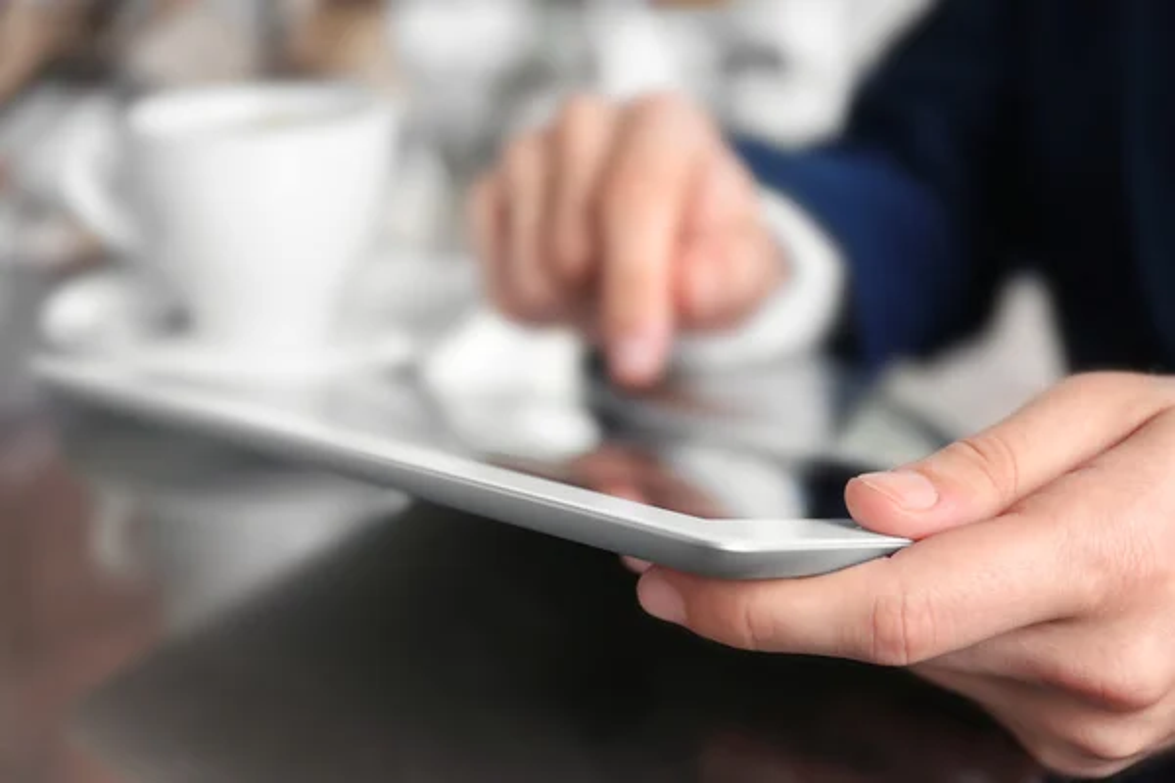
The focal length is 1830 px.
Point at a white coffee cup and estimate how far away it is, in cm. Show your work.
Position in the image: (247, 206)
Edge pixels: (67, 198), (380, 210)
Span in pixels = √((380 - 67)² + (210 - 198)²) = 313 px
Actual span ≈ 10.3 cm
Depth = focal length × actual span / span in pixels = 1830 × 10.3 / 313 = 60.2 cm
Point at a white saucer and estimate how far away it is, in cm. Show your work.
Position in the image: (171, 353)
Edge pixels: (42, 318), (410, 361)
Span in pixels = √((410 - 42)² + (361 - 318)²) = 371 px
Actual span ≈ 12.1 cm
Depth = focal length × actual span / span in pixels = 1830 × 12.1 / 371 = 59.7 cm
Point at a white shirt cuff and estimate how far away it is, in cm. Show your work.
Position in the image: (786, 306)
Edge pixels: (713, 370), (827, 233)
Span in pixels = √((827 - 713)² + (370 - 233)²) = 178 px
Actual span ≈ 6.3 cm
Depth = focal length × actual span / span in pixels = 1830 × 6.3 / 178 = 64.8 cm
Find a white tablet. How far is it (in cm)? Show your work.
Position in the image: (525, 464)
Edge pixels: (38, 370), (901, 541)
Span in pixels = √((901 - 38)² + (541 - 370)²) = 880 px
Actual span ≈ 21.8 cm
Depth = focal length × actual span / span in pixels = 1830 × 21.8 / 880 = 45.3 cm
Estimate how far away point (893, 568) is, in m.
0.391
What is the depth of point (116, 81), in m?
0.821
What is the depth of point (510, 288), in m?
0.615
